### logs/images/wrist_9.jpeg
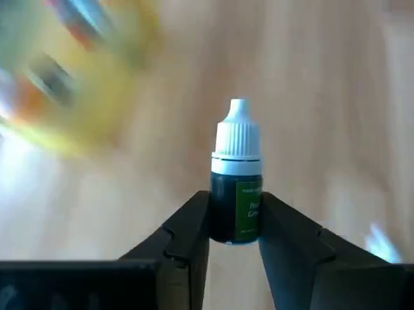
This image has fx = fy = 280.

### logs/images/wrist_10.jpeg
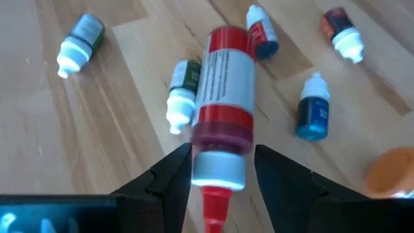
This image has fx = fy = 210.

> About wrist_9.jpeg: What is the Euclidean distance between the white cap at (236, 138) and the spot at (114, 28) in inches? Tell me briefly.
8.0 inches or so.
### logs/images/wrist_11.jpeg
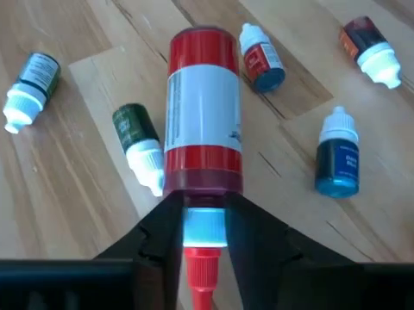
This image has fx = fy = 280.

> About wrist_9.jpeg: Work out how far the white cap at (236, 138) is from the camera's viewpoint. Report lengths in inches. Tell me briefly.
Roughly 3.6 inches from the viewpoint.
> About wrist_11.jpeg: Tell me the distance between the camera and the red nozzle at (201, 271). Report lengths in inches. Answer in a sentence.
The red nozzle at (201, 271) sits about 4.0 inches away.
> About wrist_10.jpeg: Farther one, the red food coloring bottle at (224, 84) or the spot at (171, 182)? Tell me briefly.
Looks like the red food coloring bottle at (224, 84).
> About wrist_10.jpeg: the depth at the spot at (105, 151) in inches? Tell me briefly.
About 5.0 inches from the camera.
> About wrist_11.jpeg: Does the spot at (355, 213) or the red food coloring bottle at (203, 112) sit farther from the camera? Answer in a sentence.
The spot at (355, 213) is deeper.
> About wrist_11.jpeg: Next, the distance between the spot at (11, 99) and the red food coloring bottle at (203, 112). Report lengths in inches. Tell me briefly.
Somewhere around 4.2 inches.
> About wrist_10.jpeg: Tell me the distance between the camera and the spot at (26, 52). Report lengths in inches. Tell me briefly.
Approximately 6.1 inches.
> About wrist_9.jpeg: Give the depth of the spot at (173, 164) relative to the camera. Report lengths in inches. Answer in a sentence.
The depth is 9.5 inches.
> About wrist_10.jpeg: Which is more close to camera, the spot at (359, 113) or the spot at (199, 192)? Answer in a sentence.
It looks like the spot at (199, 192) is nearer.
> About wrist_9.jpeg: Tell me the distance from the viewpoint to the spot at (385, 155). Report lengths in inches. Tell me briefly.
Approximately 8.0 inches.
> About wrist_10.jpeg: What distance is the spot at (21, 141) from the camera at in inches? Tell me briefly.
Looks like 5.0 inches.
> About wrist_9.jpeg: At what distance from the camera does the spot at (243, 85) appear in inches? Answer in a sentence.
I'd estimate 9.9 inches.
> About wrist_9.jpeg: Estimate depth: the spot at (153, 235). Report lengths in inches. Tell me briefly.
About 2.7 inches from the camera.
